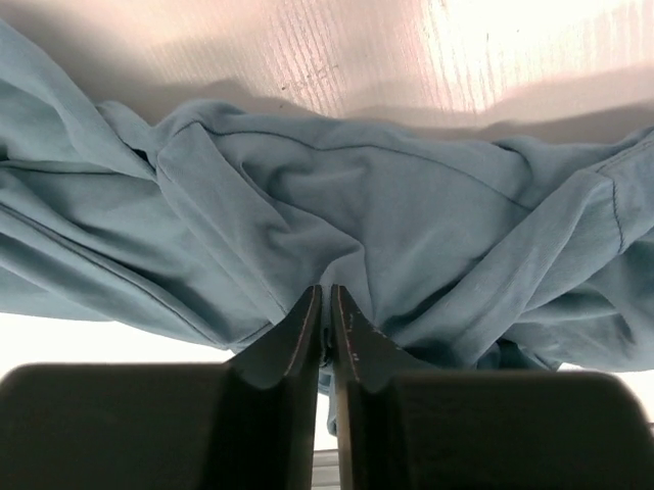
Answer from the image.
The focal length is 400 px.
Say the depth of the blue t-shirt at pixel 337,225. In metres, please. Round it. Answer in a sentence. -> The picture puts the blue t-shirt at pixel 337,225 at a depth of 0.17 m.
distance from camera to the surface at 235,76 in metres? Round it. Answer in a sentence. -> The surface at 235,76 is at a depth of 0.18 m.
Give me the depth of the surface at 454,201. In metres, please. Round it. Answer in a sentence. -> The depth of the surface at 454,201 is 0.16 m.
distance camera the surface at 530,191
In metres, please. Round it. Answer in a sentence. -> From the viewpoint of this photo, the surface at 530,191 is 0.15 m away.
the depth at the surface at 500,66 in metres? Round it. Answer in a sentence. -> The distance from the camera to the surface at 500,66 comes out to 0.16 m.
